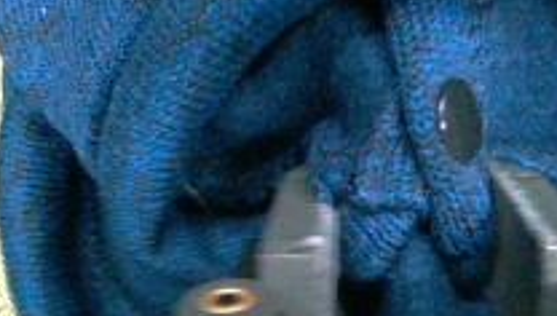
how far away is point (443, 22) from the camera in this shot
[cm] 8.7 centimeters
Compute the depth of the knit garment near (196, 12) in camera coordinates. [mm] 86 millimeters
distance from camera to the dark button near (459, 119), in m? 0.089 meters
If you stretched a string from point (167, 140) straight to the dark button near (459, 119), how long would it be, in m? 0.045 meters
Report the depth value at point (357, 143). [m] 0.093 meters
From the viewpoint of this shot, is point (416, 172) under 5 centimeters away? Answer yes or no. no
